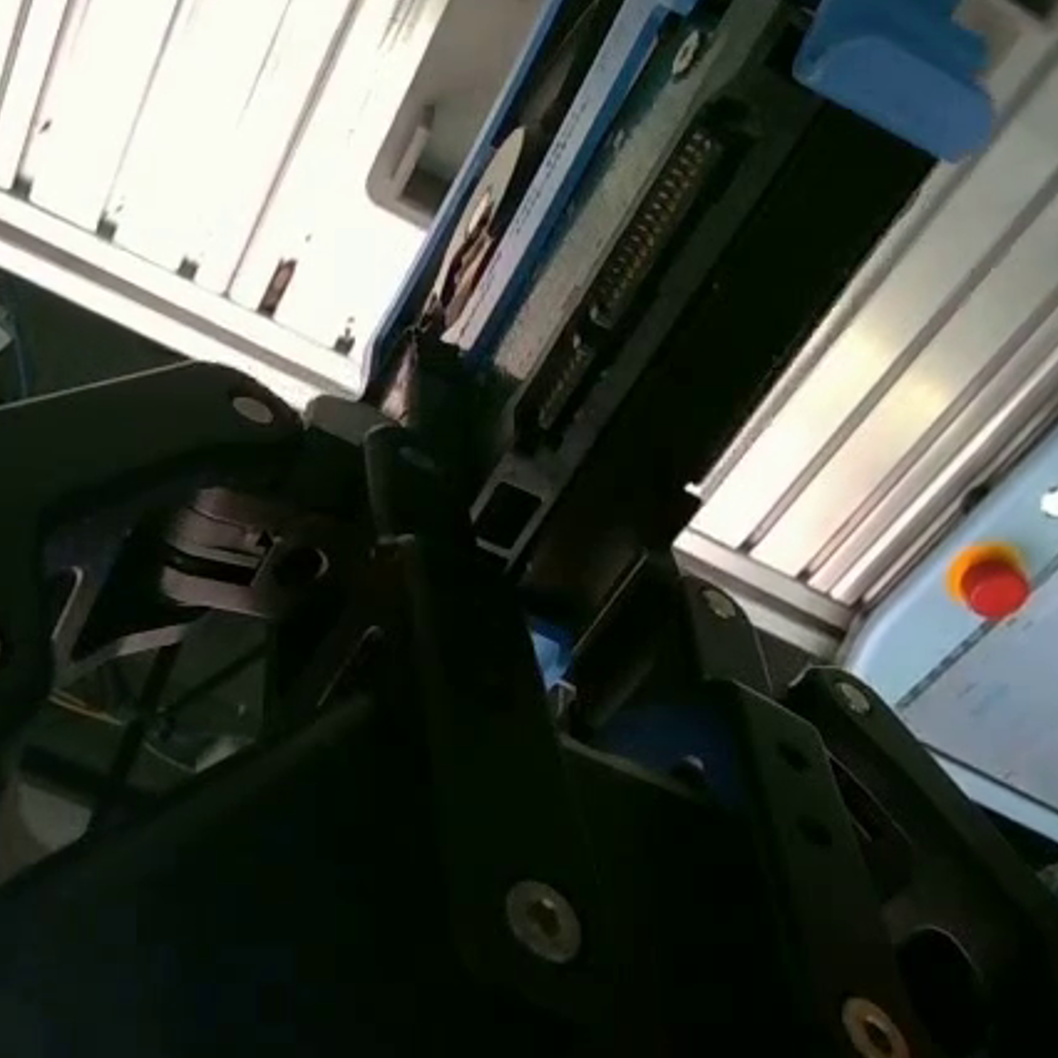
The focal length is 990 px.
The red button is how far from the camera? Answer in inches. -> ~18.8 inches
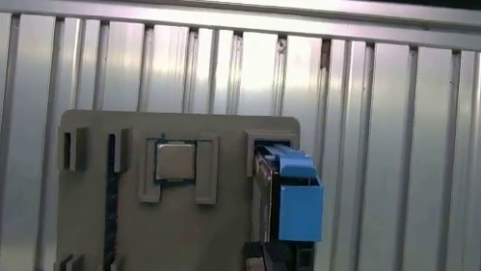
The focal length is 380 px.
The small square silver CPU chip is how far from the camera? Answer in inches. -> ~12.7 inches
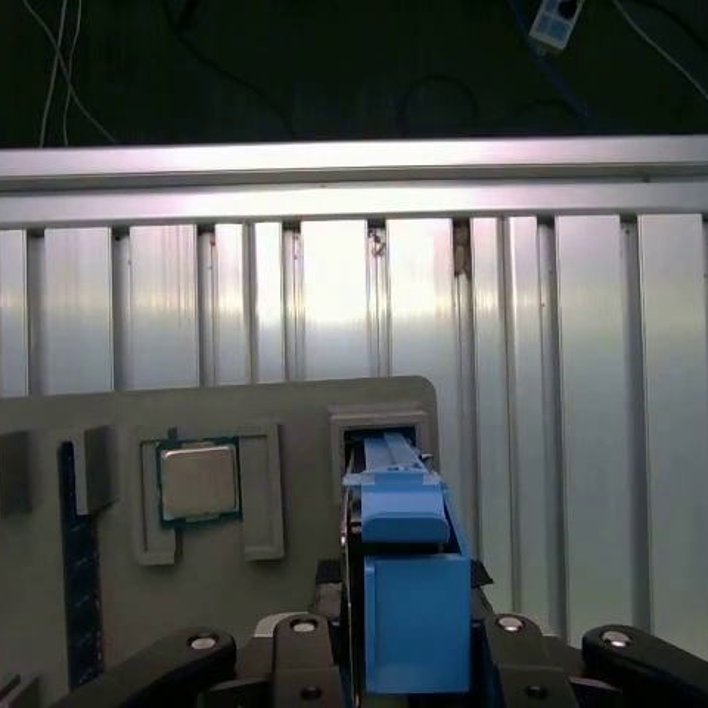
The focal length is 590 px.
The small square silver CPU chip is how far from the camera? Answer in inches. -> ~9.9 inches
